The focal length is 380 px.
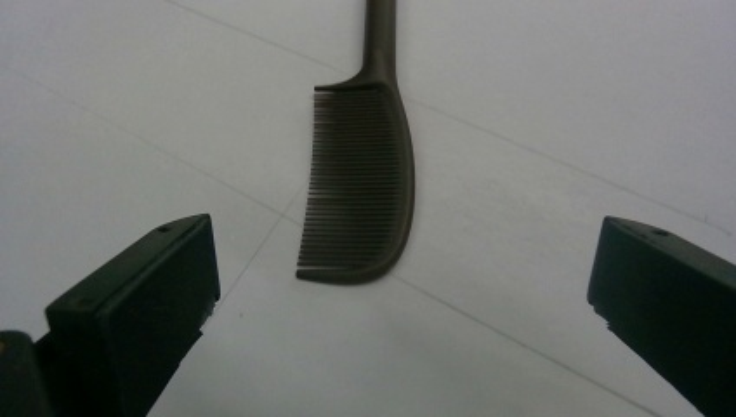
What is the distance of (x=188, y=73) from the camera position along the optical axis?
0.736 feet

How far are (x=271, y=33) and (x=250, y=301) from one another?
16.5cm

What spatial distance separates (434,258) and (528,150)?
7.8 cm

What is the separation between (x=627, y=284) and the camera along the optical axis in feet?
0.270

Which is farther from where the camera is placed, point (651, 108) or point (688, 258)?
point (651, 108)

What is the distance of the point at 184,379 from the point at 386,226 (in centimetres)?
10.8

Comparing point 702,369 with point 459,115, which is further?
point 459,115

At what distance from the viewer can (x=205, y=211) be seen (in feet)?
0.615

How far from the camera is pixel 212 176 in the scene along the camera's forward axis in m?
0.196

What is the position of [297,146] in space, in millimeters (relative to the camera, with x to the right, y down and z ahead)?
(-37, -33, 201)

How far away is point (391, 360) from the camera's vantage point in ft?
0.516

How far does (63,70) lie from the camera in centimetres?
22.8

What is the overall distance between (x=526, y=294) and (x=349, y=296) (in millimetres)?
78

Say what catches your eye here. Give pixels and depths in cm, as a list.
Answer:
- dark comb [360,181]: 18.9 cm

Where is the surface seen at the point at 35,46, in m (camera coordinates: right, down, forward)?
(-0.209, -0.102, 0.237)

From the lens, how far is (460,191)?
18.7 cm

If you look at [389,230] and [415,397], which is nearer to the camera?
[415,397]

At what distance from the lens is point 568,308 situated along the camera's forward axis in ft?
0.535
